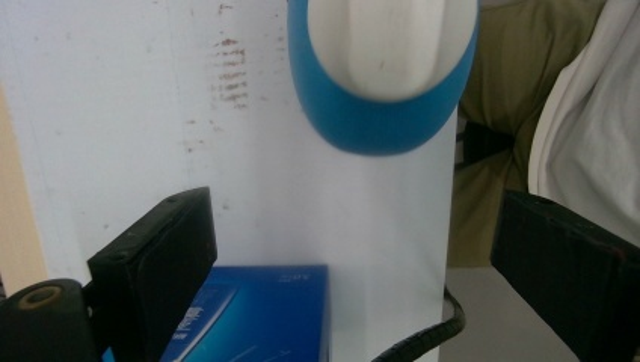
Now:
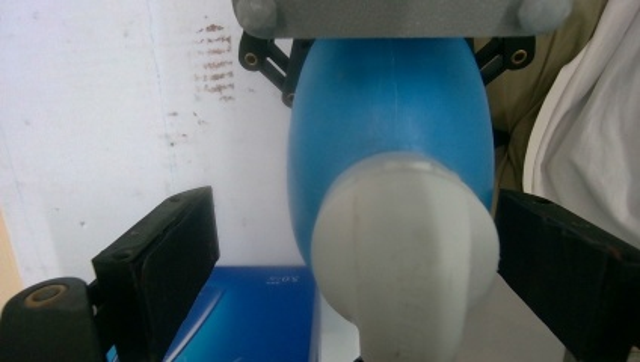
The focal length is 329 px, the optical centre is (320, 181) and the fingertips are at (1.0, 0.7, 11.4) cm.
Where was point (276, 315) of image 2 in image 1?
[288, 310]
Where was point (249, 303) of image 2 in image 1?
[262, 300]
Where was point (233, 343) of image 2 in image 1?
[246, 339]
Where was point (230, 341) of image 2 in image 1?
[244, 333]
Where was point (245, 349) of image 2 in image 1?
[258, 340]
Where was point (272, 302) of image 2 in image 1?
[284, 298]
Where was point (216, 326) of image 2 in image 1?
[229, 322]
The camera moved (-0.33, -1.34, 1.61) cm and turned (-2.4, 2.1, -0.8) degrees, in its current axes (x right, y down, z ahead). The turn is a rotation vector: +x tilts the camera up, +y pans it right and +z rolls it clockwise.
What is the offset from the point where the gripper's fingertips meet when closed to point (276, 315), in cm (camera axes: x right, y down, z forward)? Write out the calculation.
Match in image 1: (288, 310)
Lens distortion: small
Corrected for the turn = (288, 310) rotated by (2.4, -2.1, 0.8) degrees = (275, 294)
Shift in y = 294 - 315 = -21 px
Pixels from centre = 294 - 181 = 113 px
Depth = (focal length × move down - pixels from centre × move ahead) / shift = (329 × (-1.34) - 113 × 1.61) / (-21) = (-440.86 - 181.93) / (-21) = -622.79 / (-21) = 29.7 cm
Right of the camera = (x - centre x) × depth / focal length = (276 - 320) × 29.7 / 329 = -4.0 cm
Down from the camera = (y - centre y) × depth / focal length = (315 - 181) × 29.7 / 329 = 12.1 cm
Offset = (right, down, depth) - fingertips = (-4.0, 12.1, 29.7) - (1.0, 0.7, 11.4) = (-5.0, 11.4, 18.3) cm
Between the fingers? no
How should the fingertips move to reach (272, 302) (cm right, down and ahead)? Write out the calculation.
Match in image 1: (284, 298)
Lens distortion: small
Corrected for the turn = (284, 298) rotated by (2.4, -2.1, 0.8) degrees = (271, 283)
Shift in y = 283 - 302 = -19 px
Pixels from centre = 283 - 181 = 102 px
Depth = (focal length × move down - pixels from centre × move ahead) / shift = (329 × (-1.34) - 102 × 1.61) / (-19) = (-440.86 - 164.22) / (-19) = -605.08 / (-19) = 31.8 cm
Right of the camera = (x - centre x) × depth / focal length = (272 - 320) × 31.8 / 329 = -4.6 cm
Down from the camera = (y - centre y) × depth / focal length = (302 - 181) × 31.8 / 329 = 11.7 cm
Offset = (right, down, depth) - fingertips = (-4.6, 11.7, 31.8) - (1.0, 0.7, 11.4) = (-5.6, 11.0, 20.4) cm
Between the fingers? no
